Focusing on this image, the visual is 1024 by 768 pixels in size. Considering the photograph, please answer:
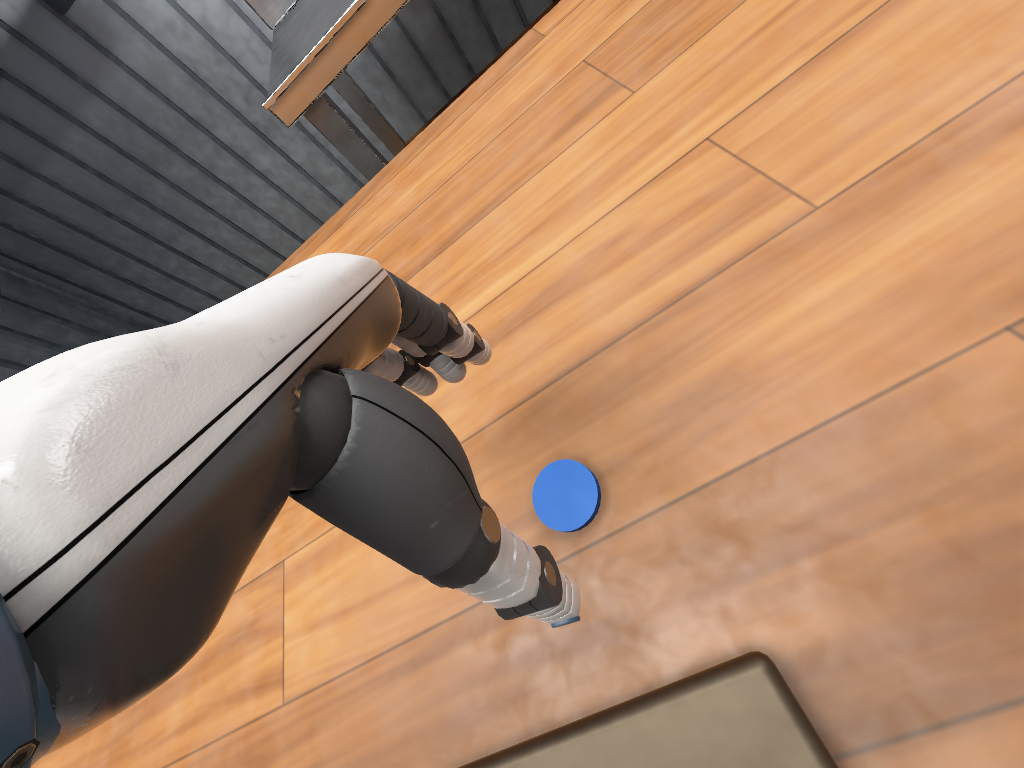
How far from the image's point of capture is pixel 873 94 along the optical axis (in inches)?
12.55

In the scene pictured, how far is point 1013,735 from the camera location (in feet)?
0.57

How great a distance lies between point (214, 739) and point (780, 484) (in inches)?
23.28

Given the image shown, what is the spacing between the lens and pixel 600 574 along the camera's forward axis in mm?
284

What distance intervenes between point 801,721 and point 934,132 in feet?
1.30

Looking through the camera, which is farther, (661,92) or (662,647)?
(661,92)

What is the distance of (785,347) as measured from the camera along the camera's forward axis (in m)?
0.28

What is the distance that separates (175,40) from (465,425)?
2.52 meters

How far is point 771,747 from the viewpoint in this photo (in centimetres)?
19.7

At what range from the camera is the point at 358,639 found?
1.205 feet

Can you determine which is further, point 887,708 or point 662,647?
point 662,647

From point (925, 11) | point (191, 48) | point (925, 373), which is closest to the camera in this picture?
point (925, 373)

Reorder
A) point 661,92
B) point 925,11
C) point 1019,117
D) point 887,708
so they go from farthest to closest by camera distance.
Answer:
1. point 661,92
2. point 925,11
3. point 1019,117
4. point 887,708

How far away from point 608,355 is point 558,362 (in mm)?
48

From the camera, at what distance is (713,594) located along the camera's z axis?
9.71 inches

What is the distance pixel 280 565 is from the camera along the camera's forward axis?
1.515 ft

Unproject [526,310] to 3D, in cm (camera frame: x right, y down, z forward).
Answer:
(1.5, -7.8, 42.0)

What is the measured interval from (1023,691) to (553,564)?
22.0 cm

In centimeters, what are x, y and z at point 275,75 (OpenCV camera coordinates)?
(-61.4, -80.2, 102.3)

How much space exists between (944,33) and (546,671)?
573 millimetres

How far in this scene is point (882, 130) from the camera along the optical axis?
0.30 meters

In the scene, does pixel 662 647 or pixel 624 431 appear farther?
pixel 624 431

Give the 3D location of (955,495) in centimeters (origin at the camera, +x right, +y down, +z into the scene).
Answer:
(23.7, 6.0, 21.1)
